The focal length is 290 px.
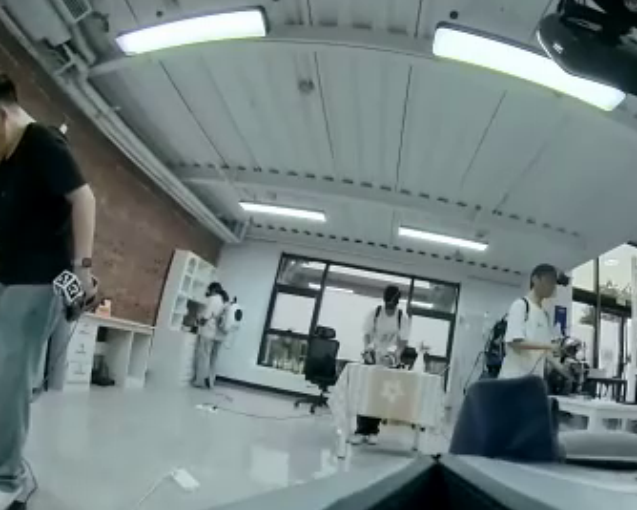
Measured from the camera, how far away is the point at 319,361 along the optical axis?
4.214 metres

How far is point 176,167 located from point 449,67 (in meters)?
3.934

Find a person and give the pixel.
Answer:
[20,321]

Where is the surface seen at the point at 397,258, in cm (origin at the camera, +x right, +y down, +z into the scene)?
(140.2, 4.6, 513.1)

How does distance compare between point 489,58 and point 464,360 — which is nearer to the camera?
point 489,58

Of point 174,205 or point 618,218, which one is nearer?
point 618,218

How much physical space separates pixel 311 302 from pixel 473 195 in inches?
127.15

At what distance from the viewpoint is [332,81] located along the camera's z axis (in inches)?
93.01

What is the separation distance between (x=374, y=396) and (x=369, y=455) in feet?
2.094

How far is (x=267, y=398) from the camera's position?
4.306 metres

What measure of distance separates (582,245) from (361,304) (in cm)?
370.8

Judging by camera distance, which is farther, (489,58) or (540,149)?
(540,149)

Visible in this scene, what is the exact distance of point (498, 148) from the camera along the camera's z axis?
7.499 ft

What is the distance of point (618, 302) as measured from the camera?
12.696 ft

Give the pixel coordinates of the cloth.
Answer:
(504, 421)

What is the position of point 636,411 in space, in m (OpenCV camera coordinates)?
(1.553, 0.759, 0.709)

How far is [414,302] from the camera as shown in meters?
4.917

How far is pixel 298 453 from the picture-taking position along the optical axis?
209.8 cm

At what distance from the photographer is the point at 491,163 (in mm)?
2495
